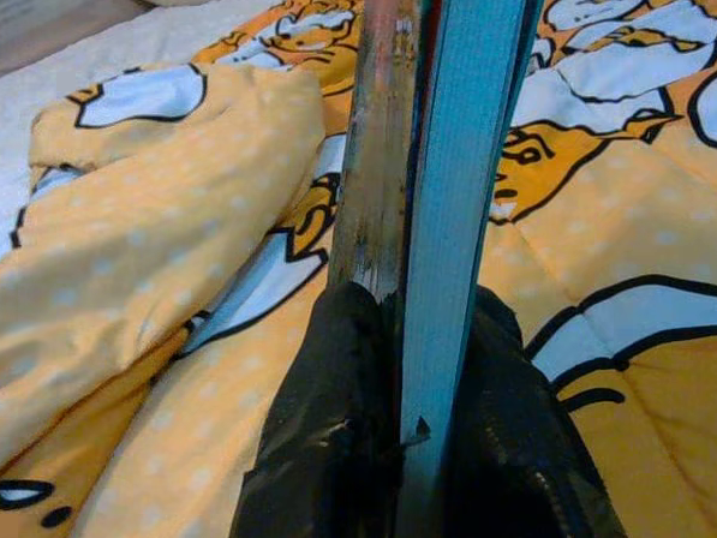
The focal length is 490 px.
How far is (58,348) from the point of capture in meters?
0.256

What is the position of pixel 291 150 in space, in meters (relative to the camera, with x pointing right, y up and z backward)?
(-0.052, 0.090, -0.371)

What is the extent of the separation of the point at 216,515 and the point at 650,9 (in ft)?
1.967

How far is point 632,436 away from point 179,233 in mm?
259

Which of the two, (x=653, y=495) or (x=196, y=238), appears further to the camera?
(x=196, y=238)

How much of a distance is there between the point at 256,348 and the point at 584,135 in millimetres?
267

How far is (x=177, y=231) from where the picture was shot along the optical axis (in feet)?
0.993

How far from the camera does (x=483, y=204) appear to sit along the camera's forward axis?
0.198 ft

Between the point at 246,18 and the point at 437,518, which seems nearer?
the point at 437,518

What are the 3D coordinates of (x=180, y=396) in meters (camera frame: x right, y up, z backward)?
(-0.097, -0.069, -0.267)

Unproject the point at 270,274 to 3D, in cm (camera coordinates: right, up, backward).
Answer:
(-5.8, -0.4, -32.3)

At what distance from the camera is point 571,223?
27.6 cm

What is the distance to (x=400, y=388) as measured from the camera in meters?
0.063

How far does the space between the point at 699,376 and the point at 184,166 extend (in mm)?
330

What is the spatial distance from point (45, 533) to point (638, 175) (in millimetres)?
365

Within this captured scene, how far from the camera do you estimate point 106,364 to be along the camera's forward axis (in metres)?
0.257

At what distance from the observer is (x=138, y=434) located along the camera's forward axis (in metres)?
0.253

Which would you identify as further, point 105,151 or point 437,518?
point 105,151

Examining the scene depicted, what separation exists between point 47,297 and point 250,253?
0.117 m

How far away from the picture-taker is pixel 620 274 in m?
0.239

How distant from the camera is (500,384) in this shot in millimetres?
61

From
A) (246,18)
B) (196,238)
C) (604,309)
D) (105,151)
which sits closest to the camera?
(604,309)

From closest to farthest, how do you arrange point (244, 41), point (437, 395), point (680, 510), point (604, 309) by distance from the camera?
point (437, 395)
point (680, 510)
point (604, 309)
point (244, 41)
